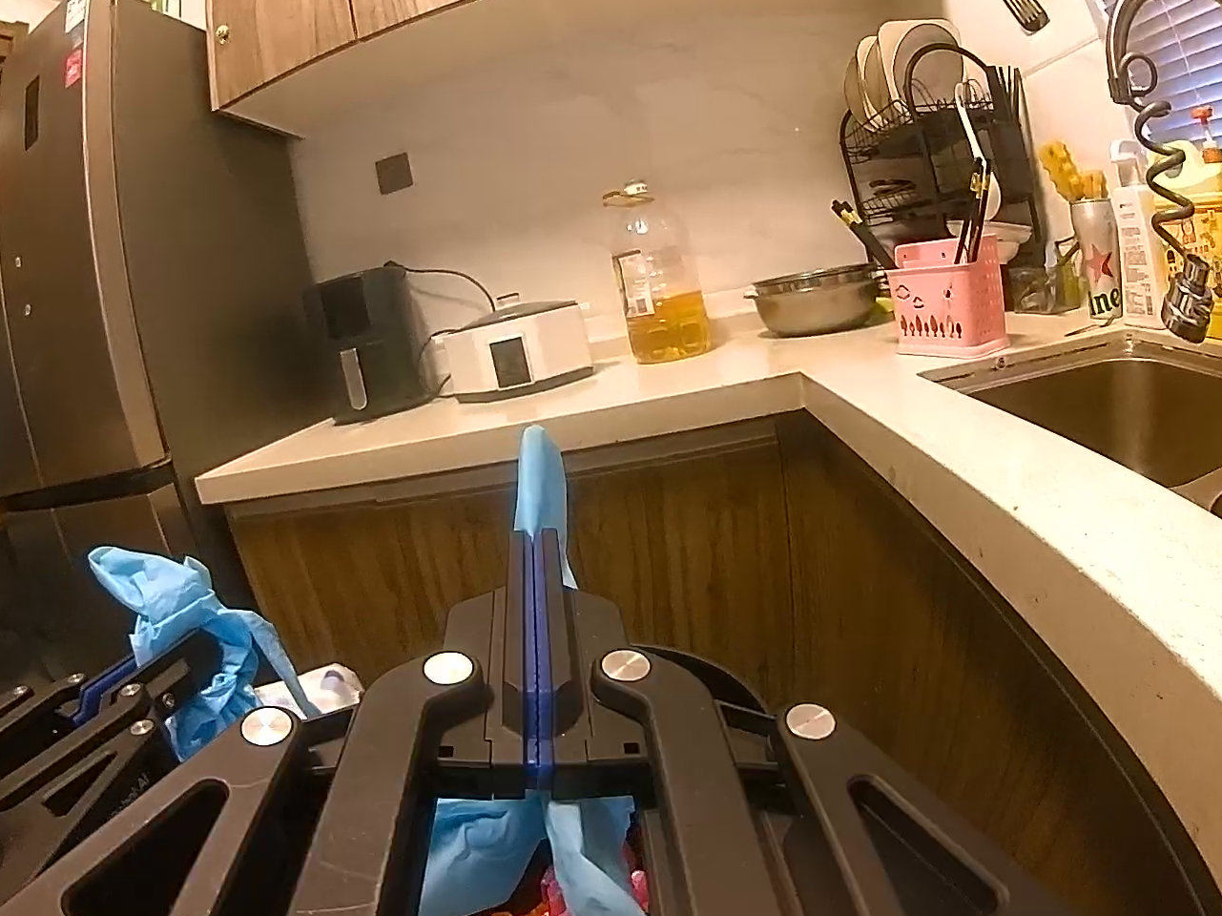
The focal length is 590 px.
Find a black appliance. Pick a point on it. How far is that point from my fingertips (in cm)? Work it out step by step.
Where the fingertips would meet: at (534, 571), depth: about 12.9 cm
Black appliance: at (361, 315), depth: about 116.7 cm
Ahead = object depth - fingertip depth = 116.7 - 12.9 = 103.8 cm
Right of the fingertips: about -34.6 cm
Down from the fingertips: about -22.7 cm
Total distance = sqrt(ahead^2 + right^2 + down^2) = sqrt(103.8^2 + (-34.6)^2 + (-22.7)^2) = 111.7 cm
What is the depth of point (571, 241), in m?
1.272
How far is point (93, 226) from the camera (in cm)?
73.8
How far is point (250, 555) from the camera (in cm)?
94.6
